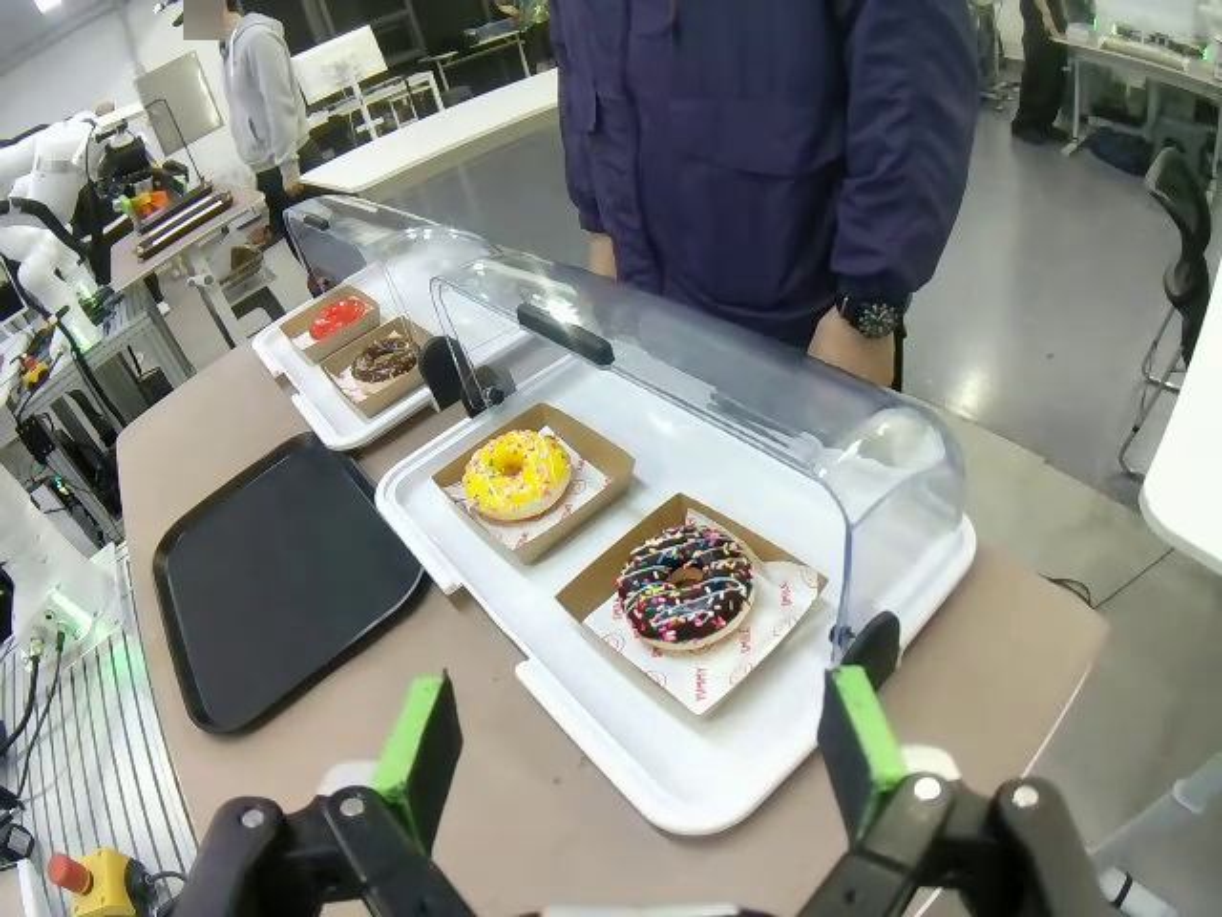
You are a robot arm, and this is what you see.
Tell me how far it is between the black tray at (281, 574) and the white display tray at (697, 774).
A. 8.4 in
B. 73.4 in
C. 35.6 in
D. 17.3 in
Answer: D. 17.3 in
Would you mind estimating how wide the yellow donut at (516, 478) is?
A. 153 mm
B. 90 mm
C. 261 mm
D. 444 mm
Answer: B. 90 mm
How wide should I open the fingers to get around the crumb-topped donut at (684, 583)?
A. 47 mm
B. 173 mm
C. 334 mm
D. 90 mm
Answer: D. 90 mm
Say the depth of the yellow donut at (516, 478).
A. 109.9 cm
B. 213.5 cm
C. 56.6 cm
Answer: C. 56.6 cm
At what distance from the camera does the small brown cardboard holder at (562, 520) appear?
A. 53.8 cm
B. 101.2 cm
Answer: A. 53.8 cm
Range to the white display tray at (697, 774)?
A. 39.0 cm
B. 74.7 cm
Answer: A. 39.0 cm
